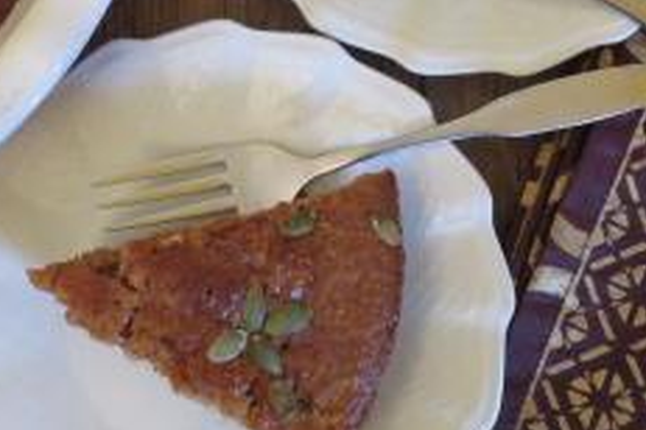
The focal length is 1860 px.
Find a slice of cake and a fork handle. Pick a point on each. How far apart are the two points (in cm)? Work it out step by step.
Slice of cake: pixel (261, 314), depth: about 48.8 cm
Fork handle: pixel (529, 113), depth: about 51.1 cm
Difference in the image plane: about 9.0 cm
Depth difference = 51.1 - 48.8 = 2.3 cm
Distance = sqrt(difference in the image plane^2 + depth difference^2) = sqrt(9.0^2 + 2.3^2) = 9.3 cm
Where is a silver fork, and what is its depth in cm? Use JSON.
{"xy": [297, 171], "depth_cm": 50.9}
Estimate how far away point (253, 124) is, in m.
0.516
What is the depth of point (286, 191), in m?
0.509
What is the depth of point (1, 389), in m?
0.487
